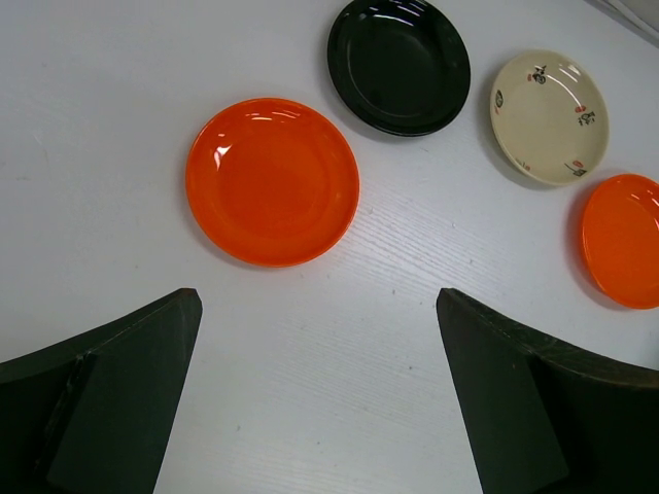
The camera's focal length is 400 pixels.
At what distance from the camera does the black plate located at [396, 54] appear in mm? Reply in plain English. That's 401 mm.
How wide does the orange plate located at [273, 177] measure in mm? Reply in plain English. Roughly 150 mm.
